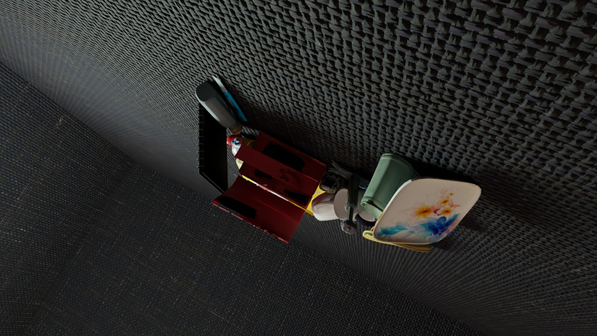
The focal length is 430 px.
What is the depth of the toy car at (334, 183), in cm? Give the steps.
Opposite edges: (323, 176), (344, 187)
Real size ≈ 6.1 cm
Size in pixels = √((344 - 323)² + (187 - 176)²) = 24 px
Distance = focal length · real size / size in pixels = 430 · 6.1 / 24 = 109.3 cm
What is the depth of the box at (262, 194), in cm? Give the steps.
Opposite edges: (227, 138), (319, 184)
Real size ≈ 26.8 cm
Size in pixels = √((319 - 227)² + (184 - 138)²) = 103 px
Distance = focal length · real size / size in pixels = 430 · 26.8 / 103 = 111.9 cm
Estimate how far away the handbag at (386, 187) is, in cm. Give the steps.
Opposite edges: (405, 160), (362, 206)
Real size ≈ 13.2 cm
Size in pixels = √((405 - 362)² + (206 - 160)²) = 63 px
Distance = focal length · real size / size in pixels = 430 · 13.2 / 63 = 90.1 cm
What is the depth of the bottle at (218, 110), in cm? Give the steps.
Opposite edges: (198, 85), (239, 132)
Real size ≈ 15.5 cm
Size in pixels = √((239 - 198)² + (132 - 85)²) = 62 px
Distance = focal length · real size / size in pixels = 430 · 15.5 / 62 = 107.5 cm
